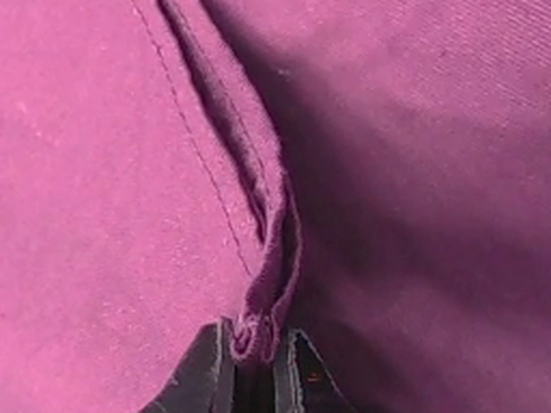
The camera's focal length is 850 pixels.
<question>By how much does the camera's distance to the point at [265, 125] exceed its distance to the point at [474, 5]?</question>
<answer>My estimate is 0.027 m.</answer>
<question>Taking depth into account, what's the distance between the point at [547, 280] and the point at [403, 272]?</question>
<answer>Somewhere around 0.029 m.</answer>
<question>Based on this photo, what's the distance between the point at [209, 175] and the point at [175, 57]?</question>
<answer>That's roughly 0.027 m.</answer>
